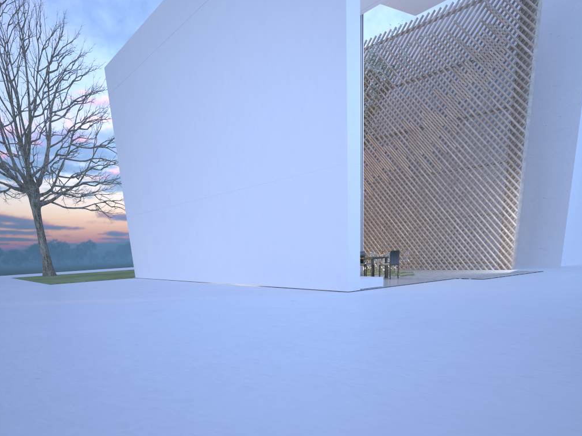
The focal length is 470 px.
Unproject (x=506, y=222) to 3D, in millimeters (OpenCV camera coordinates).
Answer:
(3569, 77, 8406)

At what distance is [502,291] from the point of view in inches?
197

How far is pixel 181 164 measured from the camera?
9293 mm

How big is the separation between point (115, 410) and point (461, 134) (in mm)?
8520

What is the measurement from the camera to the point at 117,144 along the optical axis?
11926mm

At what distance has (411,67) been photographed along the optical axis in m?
9.97

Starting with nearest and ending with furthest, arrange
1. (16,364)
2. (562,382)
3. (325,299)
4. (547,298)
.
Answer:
(562,382)
(16,364)
(547,298)
(325,299)

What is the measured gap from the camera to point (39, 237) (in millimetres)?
16203

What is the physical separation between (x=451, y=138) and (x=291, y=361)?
7.75 metres

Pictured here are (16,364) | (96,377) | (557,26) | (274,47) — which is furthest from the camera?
(557,26)

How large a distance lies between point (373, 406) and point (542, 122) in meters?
8.85

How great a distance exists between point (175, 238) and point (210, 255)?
146cm

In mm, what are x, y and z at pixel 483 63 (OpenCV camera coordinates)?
(3043, -2249, 8961)

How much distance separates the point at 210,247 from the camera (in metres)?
8.55

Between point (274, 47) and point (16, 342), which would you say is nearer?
point (16, 342)

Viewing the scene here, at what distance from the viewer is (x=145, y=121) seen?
10.5 metres

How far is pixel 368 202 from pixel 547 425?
9326mm

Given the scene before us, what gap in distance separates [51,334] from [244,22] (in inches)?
203

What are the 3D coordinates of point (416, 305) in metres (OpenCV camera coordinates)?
(1.13, 0.74, 4.28)

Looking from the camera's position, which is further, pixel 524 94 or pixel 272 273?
pixel 524 94

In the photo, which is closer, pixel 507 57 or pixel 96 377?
pixel 96 377

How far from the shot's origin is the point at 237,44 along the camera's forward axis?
7.62 m

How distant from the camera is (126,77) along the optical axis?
11.1 meters
